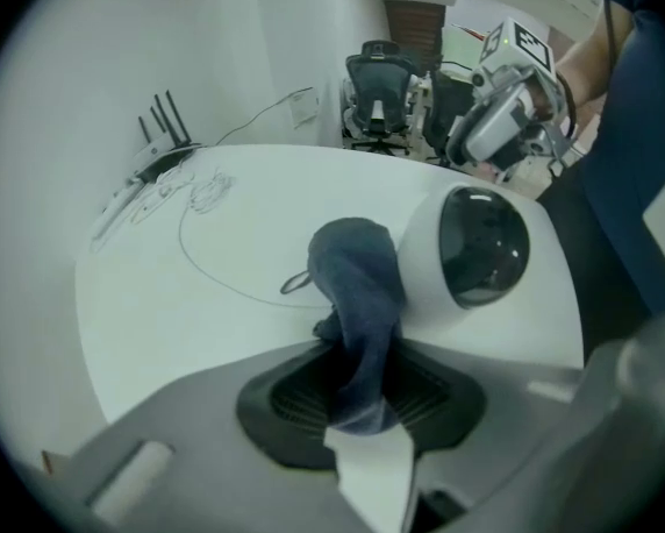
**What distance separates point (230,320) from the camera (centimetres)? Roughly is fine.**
16 cm

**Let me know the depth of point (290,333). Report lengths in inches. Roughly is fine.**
6 in

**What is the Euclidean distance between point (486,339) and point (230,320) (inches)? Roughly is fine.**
10 in

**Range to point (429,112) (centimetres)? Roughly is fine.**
83 cm

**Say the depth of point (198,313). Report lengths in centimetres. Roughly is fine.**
17 cm

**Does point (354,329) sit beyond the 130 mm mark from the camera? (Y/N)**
N

